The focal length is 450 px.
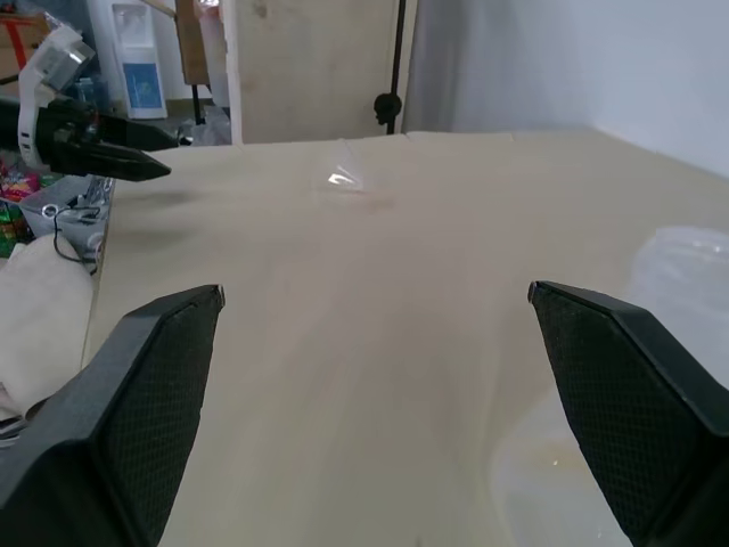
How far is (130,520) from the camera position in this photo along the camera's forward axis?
0.198ft

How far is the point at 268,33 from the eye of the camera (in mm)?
820

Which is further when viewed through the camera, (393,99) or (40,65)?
(393,99)

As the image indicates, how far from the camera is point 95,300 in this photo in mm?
305

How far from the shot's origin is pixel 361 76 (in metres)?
0.911

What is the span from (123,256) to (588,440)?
35.1cm

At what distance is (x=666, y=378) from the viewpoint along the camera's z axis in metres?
0.063

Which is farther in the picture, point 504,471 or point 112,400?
point 504,471

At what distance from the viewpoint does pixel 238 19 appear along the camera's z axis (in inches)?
31.41

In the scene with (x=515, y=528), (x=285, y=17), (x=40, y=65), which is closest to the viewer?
(x=515, y=528)

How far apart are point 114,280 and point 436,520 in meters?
0.267

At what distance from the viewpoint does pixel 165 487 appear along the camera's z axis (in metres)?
0.070

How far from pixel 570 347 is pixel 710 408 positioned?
28mm

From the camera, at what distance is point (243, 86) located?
848 millimetres

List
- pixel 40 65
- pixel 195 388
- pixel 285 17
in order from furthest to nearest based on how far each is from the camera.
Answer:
pixel 285 17, pixel 40 65, pixel 195 388

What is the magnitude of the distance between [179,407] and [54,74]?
368 mm

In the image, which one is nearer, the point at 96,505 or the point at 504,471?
the point at 96,505

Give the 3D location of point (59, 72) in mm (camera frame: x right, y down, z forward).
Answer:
(-224, -150, 334)

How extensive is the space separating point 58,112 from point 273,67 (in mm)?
570

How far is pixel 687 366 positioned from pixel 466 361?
20.6cm

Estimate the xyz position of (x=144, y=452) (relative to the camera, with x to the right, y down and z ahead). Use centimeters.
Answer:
(-3.1, 2.6, 6.4)

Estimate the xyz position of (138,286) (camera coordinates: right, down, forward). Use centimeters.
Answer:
(-15.7, 1.0, 31.9)

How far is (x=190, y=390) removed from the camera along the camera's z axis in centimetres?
8.1
